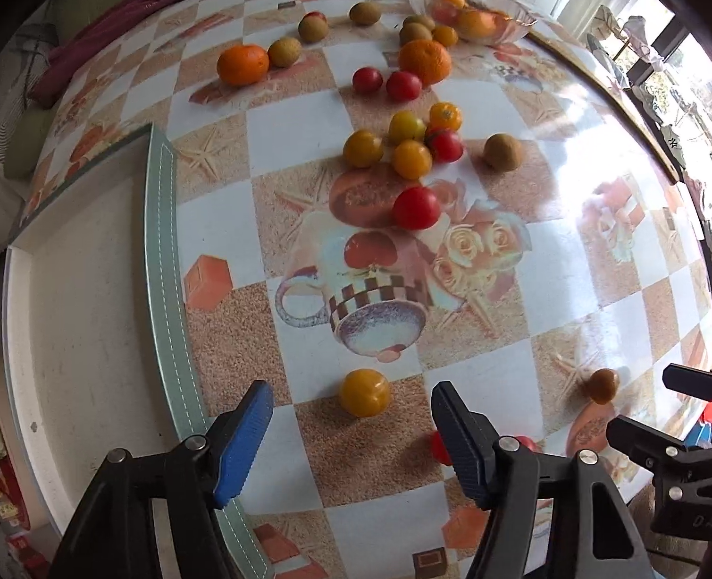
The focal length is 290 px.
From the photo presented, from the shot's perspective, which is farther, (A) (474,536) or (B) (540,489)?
(A) (474,536)

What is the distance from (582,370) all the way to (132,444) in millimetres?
281

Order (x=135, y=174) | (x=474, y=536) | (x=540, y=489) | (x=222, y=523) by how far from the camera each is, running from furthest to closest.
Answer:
(x=135, y=174) > (x=474, y=536) > (x=222, y=523) > (x=540, y=489)

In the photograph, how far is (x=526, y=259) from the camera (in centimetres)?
14.7

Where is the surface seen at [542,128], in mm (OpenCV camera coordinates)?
(145, -128, 167)

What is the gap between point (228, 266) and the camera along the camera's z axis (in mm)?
145

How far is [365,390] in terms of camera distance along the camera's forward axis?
120 millimetres

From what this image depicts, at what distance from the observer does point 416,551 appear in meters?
0.114

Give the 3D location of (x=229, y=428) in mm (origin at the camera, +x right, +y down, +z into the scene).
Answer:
(-39, 43, 77)

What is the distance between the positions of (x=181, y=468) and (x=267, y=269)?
4.17 inches

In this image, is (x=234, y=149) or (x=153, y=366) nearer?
(x=153, y=366)

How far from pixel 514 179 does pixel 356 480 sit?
0.198 m

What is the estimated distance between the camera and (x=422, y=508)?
122 millimetres

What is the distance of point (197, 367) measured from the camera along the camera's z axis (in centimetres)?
13.6

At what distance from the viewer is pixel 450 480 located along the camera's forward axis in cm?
12.5

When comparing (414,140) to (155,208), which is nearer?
(155,208)

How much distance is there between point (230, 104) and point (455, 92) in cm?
16.3

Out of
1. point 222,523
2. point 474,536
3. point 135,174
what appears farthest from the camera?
point 135,174

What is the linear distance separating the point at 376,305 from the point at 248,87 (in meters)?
0.187

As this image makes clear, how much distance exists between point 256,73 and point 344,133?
0.284ft

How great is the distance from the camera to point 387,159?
0.157 metres

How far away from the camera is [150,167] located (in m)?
0.121

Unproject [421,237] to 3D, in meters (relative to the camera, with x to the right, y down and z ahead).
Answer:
(0.034, -0.027, 0.148)
